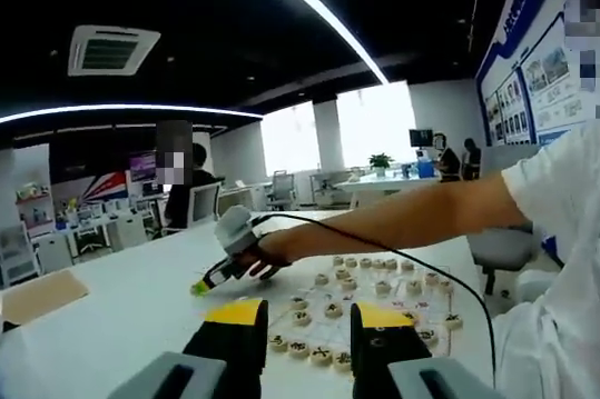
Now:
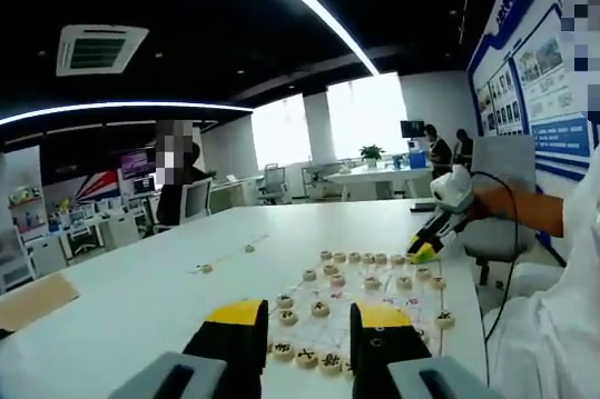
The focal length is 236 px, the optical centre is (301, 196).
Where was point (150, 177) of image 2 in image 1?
[159, 180]
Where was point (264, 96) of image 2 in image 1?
[273, 102]
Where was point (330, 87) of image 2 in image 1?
[339, 95]
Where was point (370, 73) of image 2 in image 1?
[379, 82]
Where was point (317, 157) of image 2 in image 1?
[326, 164]
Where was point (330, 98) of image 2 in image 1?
[339, 106]
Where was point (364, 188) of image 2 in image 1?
[373, 196]
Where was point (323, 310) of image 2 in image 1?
[336, 312]
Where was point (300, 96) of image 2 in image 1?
[309, 103]
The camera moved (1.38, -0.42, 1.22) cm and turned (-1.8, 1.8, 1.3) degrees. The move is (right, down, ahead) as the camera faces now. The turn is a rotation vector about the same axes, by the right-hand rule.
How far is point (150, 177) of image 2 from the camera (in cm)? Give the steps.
Match in image 1: (159, 180)
Lens distortion: too large to triangulate
Estimated depth ≈ 282.0 cm
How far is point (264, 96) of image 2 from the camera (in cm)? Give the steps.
Match in image 1: (273, 102)
Lens distortion: too large to triangulate
Estimated depth ≈ 540.2 cm
